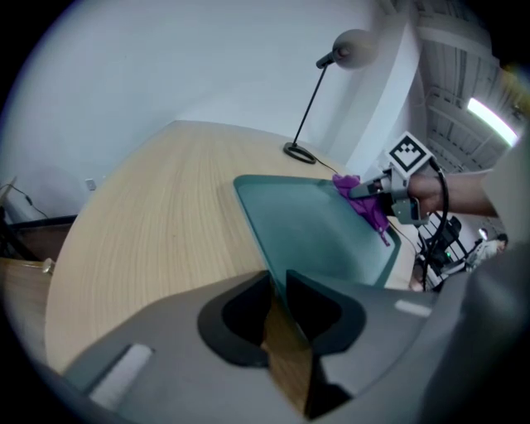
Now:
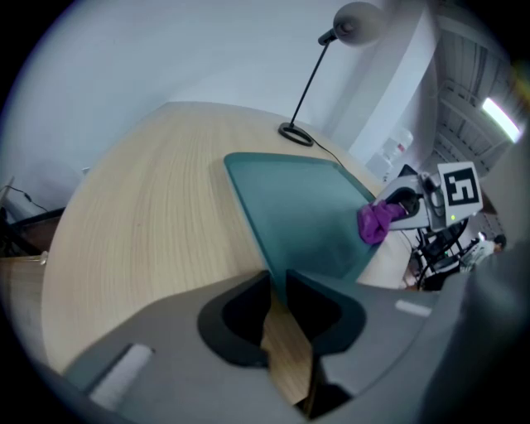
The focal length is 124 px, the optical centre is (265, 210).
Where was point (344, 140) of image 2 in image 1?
[341, 155]
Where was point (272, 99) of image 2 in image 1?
[273, 120]
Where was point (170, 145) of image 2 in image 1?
[187, 162]
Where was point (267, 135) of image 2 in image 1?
[274, 154]
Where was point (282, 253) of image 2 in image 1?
[309, 261]
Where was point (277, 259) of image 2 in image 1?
[306, 267]
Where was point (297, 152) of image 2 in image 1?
[303, 170]
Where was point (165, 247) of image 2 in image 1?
[199, 260]
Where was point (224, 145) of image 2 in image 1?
[238, 164]
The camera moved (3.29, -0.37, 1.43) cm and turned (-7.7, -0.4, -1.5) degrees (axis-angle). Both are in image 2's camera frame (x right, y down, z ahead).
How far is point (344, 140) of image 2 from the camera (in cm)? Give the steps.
Match in image 1: (341, 155)
Lens distortion: too large to triangulate
Depth ≈ 86.5 cm
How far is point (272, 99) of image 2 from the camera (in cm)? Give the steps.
Match in image 1: (273, 120)
Lens distortion: too large to triangulate
Depth ≈ 62.6 cm
